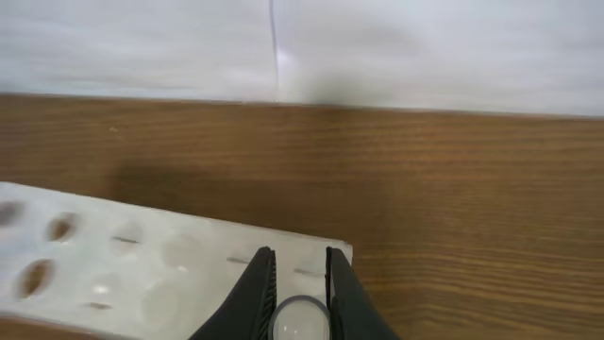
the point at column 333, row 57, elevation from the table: 5.6 centimetres.
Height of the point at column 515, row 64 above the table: 5.5 centimetres.
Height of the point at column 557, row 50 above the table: 6.8 centimetres.
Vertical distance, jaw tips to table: 12.6 centimetres.
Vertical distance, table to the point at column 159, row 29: 7.7 centimetres.
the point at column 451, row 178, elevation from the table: 0.0 centimetres.
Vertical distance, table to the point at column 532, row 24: 8.8 centimetres.
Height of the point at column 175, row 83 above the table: 2.1 centimetres.
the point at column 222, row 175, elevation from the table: 0.0 centimetres.
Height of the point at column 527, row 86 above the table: 3.4 centimetres.
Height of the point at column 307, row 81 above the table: 2.9 centimetres.
